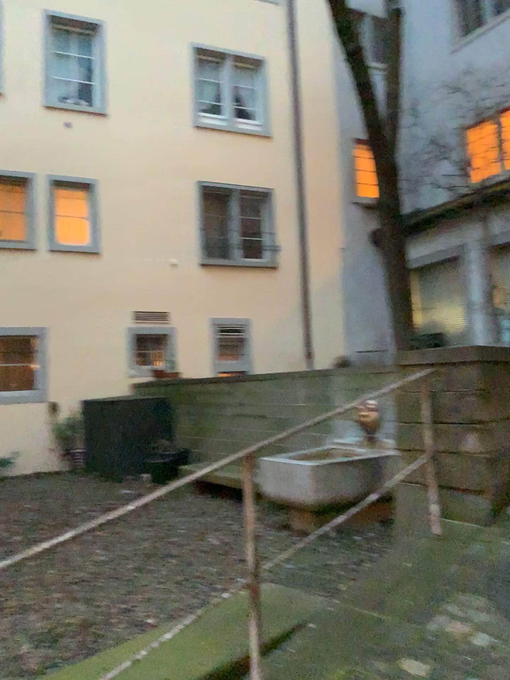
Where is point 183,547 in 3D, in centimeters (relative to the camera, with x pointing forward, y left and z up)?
(453, 57, -172)

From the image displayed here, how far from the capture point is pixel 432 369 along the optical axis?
3035mm

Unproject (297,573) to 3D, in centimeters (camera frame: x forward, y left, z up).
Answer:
(352, -27, -151)

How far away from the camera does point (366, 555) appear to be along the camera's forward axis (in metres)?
3.84

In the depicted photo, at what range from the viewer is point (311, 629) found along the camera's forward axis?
219 centimetres

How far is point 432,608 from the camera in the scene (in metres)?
2.12

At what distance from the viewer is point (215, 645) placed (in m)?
2.35

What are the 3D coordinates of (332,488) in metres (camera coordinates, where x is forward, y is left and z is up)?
(4.55, -0.63, -1.26)

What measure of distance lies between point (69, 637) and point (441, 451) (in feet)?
7.53

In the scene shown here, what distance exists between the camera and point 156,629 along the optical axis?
2.69 meters

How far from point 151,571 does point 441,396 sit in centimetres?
244

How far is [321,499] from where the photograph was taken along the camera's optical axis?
457 cm

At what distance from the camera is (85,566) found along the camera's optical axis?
166 inches

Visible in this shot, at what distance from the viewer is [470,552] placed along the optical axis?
2.49m
